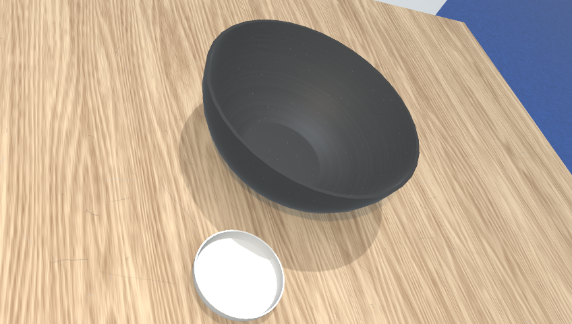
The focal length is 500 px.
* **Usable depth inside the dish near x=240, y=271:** 8 mm
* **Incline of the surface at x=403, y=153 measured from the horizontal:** 77°
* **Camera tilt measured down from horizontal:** 44°
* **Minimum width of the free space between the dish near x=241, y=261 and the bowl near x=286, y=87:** 30 mm
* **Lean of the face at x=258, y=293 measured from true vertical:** 90°
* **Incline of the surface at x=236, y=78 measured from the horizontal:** 53°
